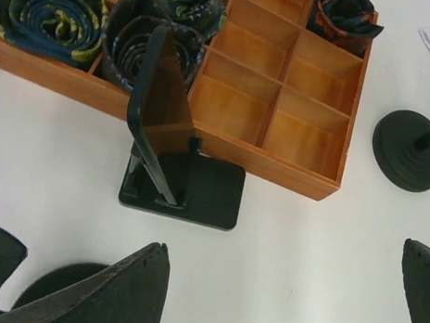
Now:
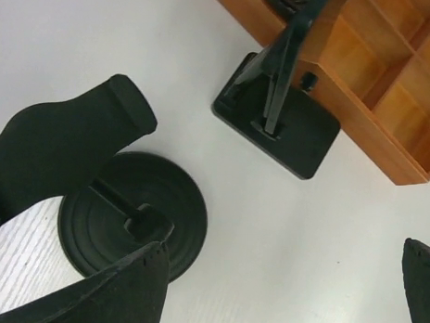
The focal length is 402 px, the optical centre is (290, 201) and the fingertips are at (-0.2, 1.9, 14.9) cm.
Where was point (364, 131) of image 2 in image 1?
[265, 167]
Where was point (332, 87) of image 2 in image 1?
[219, 141]
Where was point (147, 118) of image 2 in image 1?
[14, 247]
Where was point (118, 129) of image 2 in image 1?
out of view
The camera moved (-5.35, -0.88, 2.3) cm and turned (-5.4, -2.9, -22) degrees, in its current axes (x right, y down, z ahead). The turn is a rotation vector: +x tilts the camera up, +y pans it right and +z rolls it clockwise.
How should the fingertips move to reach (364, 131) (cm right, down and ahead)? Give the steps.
In image 1: (265, 167)
Lens distortion: small
Without the rotation = (265, 167) rotated by (5.4, 2.9, 22) degrees = (307, 126)
Parallax in x = 307 − 364 = -57 px
Pixels from centre = 307 − 290 = 17 px
Depth = (focal length × move right − pixels from centre × move ahead) ÷ parallax = (402 × (-5.35) − 17 × 2.3) ÷ (-57) = (-2150.7 − 39.1) ÷ (-57) = -2189.8 ÷ (-57) = 38.4 cm
Right of the camera = (x − centre x) × depth ÷ focal length = (364 − 290) × 38.4 ÷ 402 = 7.1 cm
Down from the camera = (y − centre y) × depth ÷ focal length = (131 − 201) × 38.4 ÷ 402 = -6.7 cm
Offset = (right, down, depth) − fingertips = (7.1, -6.7, 38.4) − (-0.2, 1.9, 14.9) = (7.3, -8.6, 23.5) cm
Between the fingers? no
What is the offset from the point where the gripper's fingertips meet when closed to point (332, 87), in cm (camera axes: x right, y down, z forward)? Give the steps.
In image 1: (219, 141)
Lens distortion: small
Without the rotation = (219, 141) rotated by (5.4, 2.9, 22) degrees = (273, 84)
Parallax in x = 273 − 332 = -59 px
Pixels from centre = 273 − 290 = -17 px
Depth = (focal length × move right − pixels from centre × move ahead) ÷ parallax = (402 × (-5.35) − (-17) × 2.3) ÷ (-59) = (-2150.7 − (-39.1)) ÷ (-59) = -2111.6 ÷ (-59) = 35.8 cm
Right of the camera = (x − centre x) × depth ÷ focal length = (332 − 290) × 35.8 ÷ 402 = 3.7 cm
Down from the camera = (y − centre y) × depth ÷ focal length = (87 − 201) × 35.8 ÷ 402 = -10.2 cm
Offset = (right, down, depth) − fingertips = (3.7, -10.2, 35.8) − (-0.2, 1.9, 14.9) = (3.9, -12.1, 20.9) cm
Between the fingers? no
